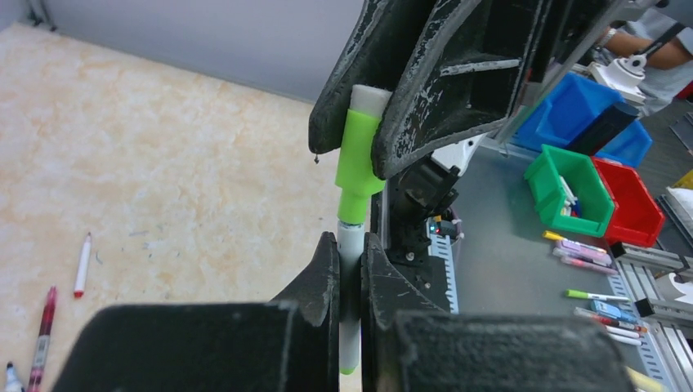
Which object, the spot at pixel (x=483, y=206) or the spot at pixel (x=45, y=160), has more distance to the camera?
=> The spot at pixel (x=483, y=206), it's more distant.
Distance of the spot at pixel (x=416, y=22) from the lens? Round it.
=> Roughly 4 inches from the viewpoint.
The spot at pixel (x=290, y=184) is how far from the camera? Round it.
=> It's 24 inches away.
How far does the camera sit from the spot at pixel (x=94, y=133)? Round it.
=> 22 inches or so.
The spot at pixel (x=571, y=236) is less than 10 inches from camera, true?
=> No.
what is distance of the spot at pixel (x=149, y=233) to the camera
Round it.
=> I'd say 19 inches.
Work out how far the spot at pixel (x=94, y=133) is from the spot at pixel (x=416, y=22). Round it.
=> Roughly 25 inches in a straight line.
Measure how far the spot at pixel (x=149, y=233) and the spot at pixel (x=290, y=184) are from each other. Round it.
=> approx 9 inches
